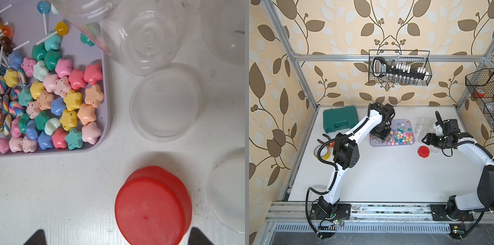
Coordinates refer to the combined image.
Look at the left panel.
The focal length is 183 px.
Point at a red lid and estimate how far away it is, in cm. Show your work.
Location: (150, 214)
Edges: (130, 243), (176, 177)
Size in the image = sqrt((176 - 130)**2 + (243 - 177)**2) = 80 px
Actual size ~ 7.1 cm
Depth = focal length * actual size / size in the image = 183 * 7.1 / 80 = 16.2 cm
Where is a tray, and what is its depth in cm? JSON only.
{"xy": [28, 22], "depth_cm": 26.0}
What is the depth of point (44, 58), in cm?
23.1
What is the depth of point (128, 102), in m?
0.200
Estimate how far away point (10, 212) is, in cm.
28.0
